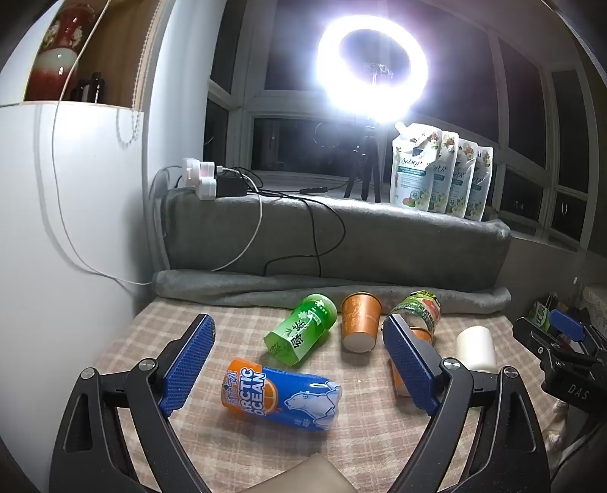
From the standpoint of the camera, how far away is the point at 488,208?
1.131 m

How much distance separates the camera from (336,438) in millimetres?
201

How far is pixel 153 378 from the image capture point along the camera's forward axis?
0.063 m

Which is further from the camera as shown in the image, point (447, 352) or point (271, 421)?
point (447, 352)

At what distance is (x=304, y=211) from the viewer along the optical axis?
1.385 feet

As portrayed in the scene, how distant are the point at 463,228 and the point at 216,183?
0.524m

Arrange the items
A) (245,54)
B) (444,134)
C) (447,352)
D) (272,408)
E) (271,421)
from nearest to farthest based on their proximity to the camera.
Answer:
1. (272,408)
2. (271,421)
3. (447,352)
4. (444,134)
5. (245,54)

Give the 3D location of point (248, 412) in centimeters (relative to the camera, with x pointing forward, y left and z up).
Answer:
(20.8, 5.6, -17.5)

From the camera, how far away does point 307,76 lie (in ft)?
3.105

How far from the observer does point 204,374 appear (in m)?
0.272

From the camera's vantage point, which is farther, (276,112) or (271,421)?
(276,112)

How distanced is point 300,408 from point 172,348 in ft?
0.561

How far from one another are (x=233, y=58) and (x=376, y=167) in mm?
993

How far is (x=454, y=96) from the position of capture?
91.7cm

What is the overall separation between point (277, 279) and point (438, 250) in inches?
13.52

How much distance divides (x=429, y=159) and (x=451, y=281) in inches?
11.68

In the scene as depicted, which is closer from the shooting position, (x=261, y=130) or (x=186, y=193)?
(x=186, y=193)

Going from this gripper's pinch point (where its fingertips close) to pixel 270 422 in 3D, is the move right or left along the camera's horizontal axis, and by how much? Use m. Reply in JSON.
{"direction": "left", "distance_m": 0.034}

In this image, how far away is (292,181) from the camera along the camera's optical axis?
1.138 metres

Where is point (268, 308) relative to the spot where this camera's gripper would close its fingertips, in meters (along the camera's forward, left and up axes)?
(0.305, 0.060, -0.072)

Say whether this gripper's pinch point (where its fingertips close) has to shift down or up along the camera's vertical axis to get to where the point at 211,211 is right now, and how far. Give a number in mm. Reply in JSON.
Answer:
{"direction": "up", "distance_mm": 114}

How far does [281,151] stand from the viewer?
1138 millimetres

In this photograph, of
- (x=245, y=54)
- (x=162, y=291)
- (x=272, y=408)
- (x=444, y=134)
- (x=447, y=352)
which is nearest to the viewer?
(x=272, y=408)

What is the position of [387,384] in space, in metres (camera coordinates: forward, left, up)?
(0.278, -0.126, -0.188)

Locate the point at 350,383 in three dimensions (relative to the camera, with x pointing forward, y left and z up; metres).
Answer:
(0.283, -0.071, -0.183)

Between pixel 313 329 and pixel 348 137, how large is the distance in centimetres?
107.2

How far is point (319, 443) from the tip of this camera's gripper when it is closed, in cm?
19.0
